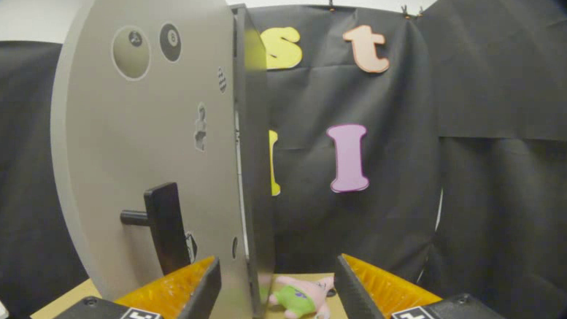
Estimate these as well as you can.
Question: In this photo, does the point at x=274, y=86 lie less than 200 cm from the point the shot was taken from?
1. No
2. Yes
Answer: 2.

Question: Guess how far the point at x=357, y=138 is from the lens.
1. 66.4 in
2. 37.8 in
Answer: 2.

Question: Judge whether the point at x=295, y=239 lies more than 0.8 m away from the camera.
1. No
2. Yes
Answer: 2.

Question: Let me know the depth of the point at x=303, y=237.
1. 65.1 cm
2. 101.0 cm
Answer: 2.

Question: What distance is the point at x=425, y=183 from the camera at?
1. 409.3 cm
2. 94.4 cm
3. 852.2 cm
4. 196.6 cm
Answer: 2.

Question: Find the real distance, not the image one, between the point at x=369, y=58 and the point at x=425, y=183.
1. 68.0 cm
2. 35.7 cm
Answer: 1.

